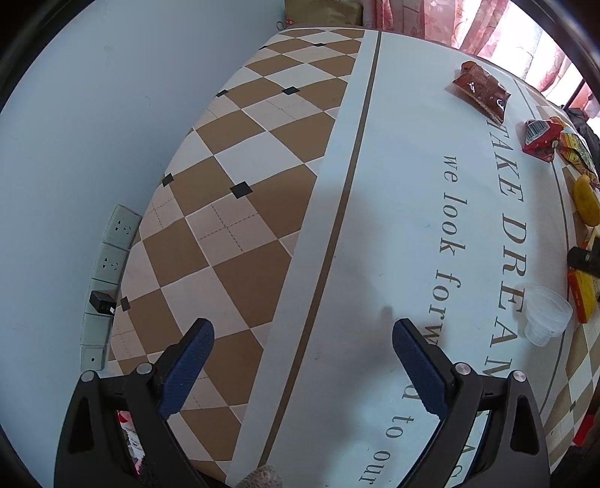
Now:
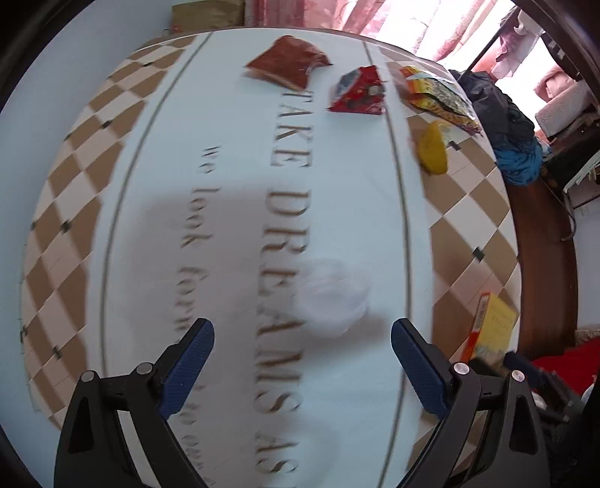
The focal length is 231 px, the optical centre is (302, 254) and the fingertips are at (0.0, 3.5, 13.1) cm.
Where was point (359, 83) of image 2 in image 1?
[547, 135]
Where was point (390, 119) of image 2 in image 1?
[554, 167]
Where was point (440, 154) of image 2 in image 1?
[594, 209]
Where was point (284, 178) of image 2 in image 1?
[510, 207]
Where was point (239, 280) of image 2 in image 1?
[485, 293]
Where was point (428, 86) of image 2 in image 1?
[574, 142]
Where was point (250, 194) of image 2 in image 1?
[491, 214]
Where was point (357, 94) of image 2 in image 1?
[544, 143]
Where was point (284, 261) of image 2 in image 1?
[513, 281]
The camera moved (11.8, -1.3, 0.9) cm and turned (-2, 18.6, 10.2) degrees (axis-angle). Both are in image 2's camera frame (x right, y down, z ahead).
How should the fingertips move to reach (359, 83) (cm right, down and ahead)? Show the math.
Same point in image 1: (547, 135)
Lens distortion: too large to triangulate
Depth ≈ 14.5 cm
Right of the camera ≈ 4.6 cm
Down from the camera ≈ -13.8 cm
Offset = (right, down, depth) - fingertips = (4.6, -13.8, 14.5) - (0.0, 3.5, 13.1) = (4.6, -17.3, 1.4) cm
Between the fingers? no
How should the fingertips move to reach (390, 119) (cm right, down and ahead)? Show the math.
Same point in image 1: (554, 167)
Lens distortion: too large to triangulate
Depth ≈ 18.1 cm
Right of the camera ≈ 8.4 cm
Down from the camera ≈ -12.8 cm
Offset = (right, down, depth) - fingertips = (8.4, -12.8, 18.1) - (0.0, 3.5, 13.1) = (8.4, -16.3, 5.0) cm
Between the fingers? no
